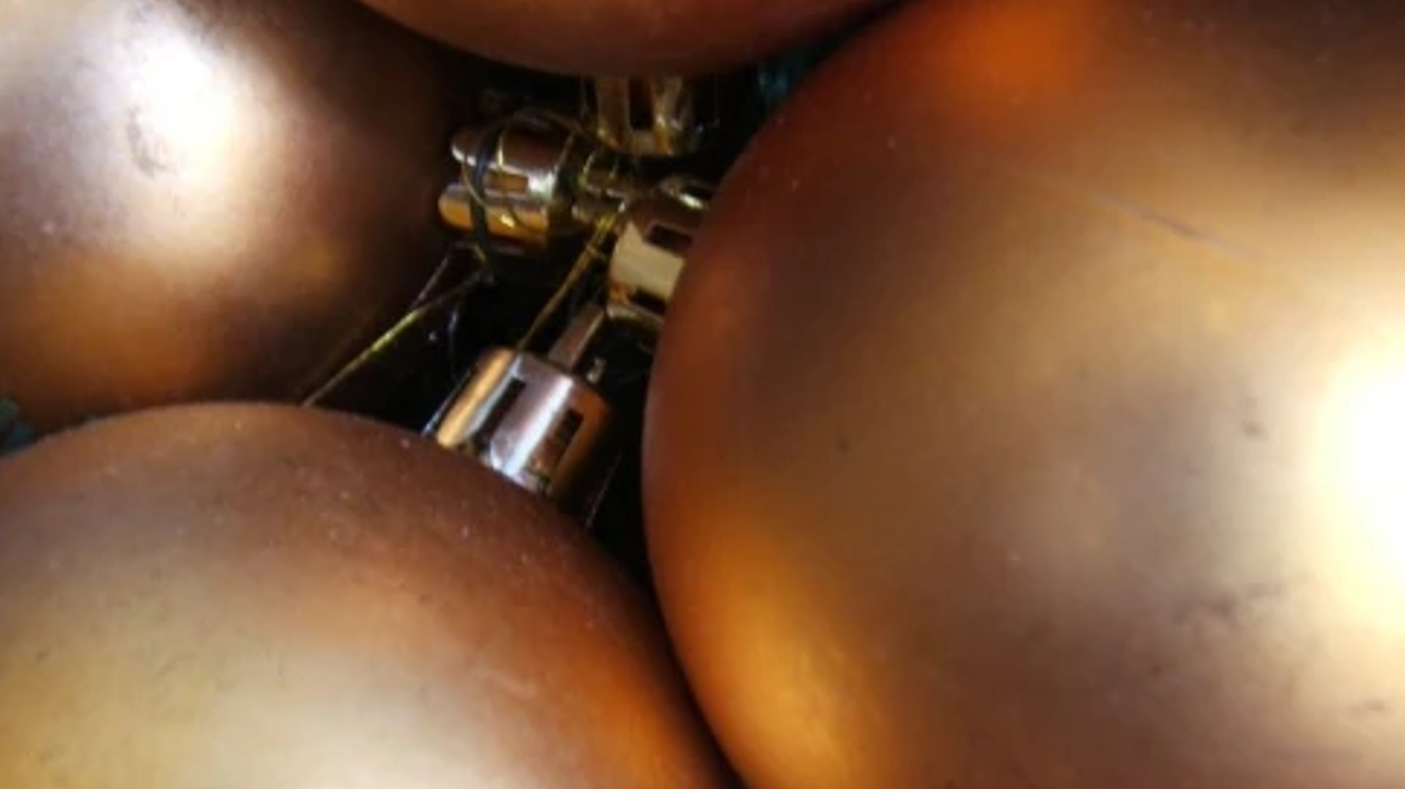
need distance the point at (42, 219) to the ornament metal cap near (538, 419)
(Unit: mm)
roughly 28 mm

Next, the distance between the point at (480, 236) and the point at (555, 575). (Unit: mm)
roughly 26 mm

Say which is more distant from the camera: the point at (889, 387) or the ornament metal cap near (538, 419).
the ornament metal cap near (538, 419)

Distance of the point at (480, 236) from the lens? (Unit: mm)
roughly 170 mm

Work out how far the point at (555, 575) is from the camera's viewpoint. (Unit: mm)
roughly 151 mm

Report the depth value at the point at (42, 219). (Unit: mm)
roughly 157 mm

